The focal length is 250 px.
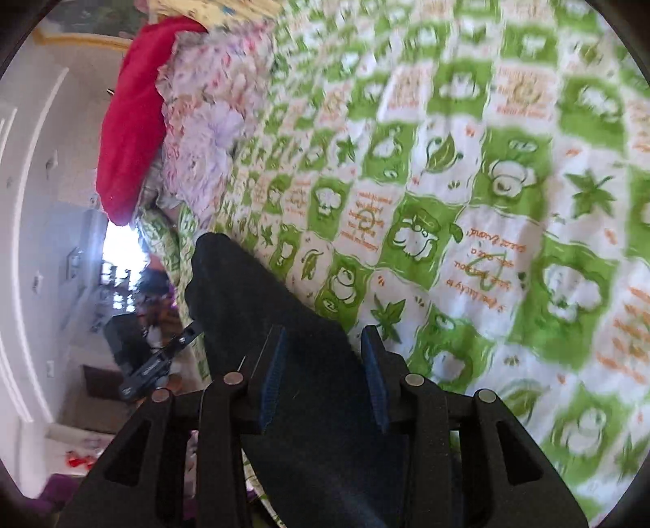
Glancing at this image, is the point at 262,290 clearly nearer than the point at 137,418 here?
No

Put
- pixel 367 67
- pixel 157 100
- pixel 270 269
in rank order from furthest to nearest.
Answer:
1. pixel 157 100
2. pixel 270 269
3. pixel 367 67

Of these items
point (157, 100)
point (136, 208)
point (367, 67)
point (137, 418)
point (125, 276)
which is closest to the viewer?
point (137, 418)

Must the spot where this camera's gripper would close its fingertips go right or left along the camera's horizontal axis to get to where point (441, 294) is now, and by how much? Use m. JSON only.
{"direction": "right", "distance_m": 0.052}

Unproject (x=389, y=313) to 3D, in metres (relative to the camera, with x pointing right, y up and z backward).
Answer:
(0.034, -0.023, -0.124)

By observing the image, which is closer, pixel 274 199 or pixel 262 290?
pixel 262 290

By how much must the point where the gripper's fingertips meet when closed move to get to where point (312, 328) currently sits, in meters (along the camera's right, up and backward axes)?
(-0.008, 0.000, -0.020)

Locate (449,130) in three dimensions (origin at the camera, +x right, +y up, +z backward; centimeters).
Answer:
(6.6, 7.2, -10.4)

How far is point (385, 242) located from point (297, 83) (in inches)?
9.34

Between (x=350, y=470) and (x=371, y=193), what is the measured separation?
0.160 metres

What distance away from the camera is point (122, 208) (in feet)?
1.300

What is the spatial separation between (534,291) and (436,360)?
0.172 ft

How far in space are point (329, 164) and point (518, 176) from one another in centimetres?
13.3

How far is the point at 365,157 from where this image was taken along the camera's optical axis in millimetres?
150

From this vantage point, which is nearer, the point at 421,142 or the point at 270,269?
the point at 421,142

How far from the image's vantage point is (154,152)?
1.302 ft

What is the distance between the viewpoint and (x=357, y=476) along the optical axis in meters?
0.099

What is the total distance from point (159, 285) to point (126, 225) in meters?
4.326

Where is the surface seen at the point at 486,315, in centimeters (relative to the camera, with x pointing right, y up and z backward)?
(6.6, -1.9, -8.4)

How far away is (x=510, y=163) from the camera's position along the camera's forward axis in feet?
0.263

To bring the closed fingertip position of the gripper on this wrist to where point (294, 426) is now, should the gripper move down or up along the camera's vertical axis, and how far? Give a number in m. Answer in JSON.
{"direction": "down", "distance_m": 0.060}

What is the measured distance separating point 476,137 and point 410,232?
0.201 feet

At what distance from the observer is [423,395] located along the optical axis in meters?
0.069

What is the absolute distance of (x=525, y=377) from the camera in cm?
6.6

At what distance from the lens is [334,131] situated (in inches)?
6.97

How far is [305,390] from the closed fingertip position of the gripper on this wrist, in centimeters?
3.7

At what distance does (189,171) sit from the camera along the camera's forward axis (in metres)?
0.377
